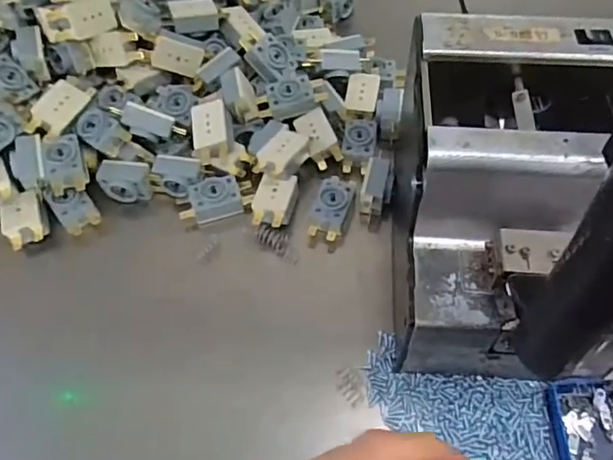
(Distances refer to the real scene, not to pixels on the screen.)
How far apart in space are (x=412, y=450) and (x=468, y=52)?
0.214 meters

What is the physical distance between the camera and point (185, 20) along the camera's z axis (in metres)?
0.443

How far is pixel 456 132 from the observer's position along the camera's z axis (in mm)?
262

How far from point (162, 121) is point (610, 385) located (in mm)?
358

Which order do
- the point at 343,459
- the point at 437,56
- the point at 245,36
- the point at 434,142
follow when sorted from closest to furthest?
the point at 343,459
the point at 434,142
the point at 437,56
the point at 245,36

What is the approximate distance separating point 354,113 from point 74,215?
0.238m

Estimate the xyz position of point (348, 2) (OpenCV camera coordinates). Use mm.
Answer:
(43, -232, 536)

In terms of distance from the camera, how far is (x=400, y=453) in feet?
0.651

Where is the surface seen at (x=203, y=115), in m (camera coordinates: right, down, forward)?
(-0.079, -0.088, 0.412)

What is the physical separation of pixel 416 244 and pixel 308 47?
0.249 m

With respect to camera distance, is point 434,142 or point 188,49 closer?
point 434,142

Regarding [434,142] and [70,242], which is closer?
[434,142]

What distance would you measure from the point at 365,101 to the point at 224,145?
0.132 metres

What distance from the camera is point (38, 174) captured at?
16.18 inches

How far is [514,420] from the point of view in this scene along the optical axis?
319 millimetres

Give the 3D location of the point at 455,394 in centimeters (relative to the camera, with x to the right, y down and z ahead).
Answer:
(9.2, 10.1, 32.9)

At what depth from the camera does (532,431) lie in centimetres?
31.6

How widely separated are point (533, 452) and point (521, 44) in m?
0.237

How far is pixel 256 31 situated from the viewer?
45.8cm

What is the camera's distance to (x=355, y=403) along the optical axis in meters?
0.333

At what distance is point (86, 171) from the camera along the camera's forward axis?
414mm

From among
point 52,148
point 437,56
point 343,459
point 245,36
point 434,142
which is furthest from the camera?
point 245,36

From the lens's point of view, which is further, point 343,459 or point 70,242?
point 70,242
